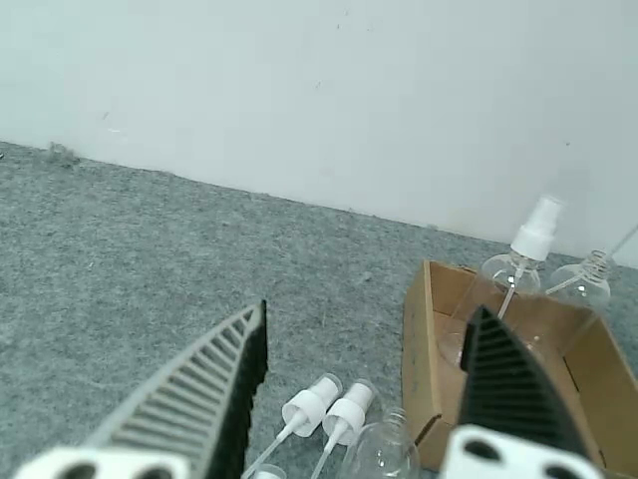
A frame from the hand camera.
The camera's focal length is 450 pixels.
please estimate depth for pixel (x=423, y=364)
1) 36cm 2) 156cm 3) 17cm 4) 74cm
1
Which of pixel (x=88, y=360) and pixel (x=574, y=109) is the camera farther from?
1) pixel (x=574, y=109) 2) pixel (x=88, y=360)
1
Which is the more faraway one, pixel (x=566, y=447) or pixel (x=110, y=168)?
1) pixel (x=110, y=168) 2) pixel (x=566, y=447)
1
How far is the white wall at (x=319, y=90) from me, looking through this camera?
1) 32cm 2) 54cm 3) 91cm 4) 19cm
2
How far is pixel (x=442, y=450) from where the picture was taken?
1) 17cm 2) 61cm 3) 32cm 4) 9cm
3
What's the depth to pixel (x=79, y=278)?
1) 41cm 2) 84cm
1
